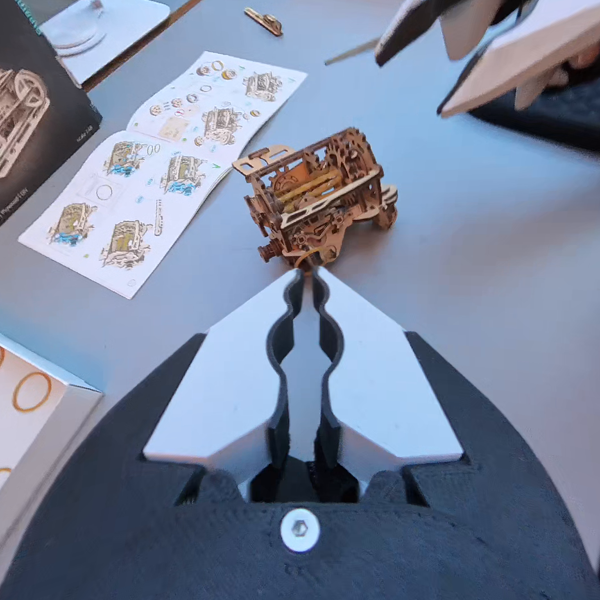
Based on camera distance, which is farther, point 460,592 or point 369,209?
point 369,209

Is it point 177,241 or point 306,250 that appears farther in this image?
point 177,241

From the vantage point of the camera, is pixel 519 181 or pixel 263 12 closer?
pixel 519 181

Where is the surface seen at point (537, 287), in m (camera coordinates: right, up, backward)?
(0.169, 0.008, -0.228)

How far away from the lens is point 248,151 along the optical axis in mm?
325

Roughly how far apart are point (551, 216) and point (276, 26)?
14.86 inches

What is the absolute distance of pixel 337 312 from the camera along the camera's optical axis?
0.342 feet

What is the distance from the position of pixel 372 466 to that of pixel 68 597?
52 mm

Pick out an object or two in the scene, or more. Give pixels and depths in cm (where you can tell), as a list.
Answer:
- brown laser-cut wooden model (317,197): 21.5 cm
- thin yellow rubber band (305,256)

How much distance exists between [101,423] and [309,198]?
17.6 cm

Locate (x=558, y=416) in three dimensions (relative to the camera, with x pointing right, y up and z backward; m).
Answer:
(0.155, -0.070, -0.192)

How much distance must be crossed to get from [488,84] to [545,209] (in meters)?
0.173

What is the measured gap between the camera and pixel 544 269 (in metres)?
0.233

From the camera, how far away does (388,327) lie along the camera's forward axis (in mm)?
97

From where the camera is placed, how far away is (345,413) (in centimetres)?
7.2

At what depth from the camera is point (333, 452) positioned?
0.252ft

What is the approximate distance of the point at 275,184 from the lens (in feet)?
0.723

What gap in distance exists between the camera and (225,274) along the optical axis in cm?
26.6
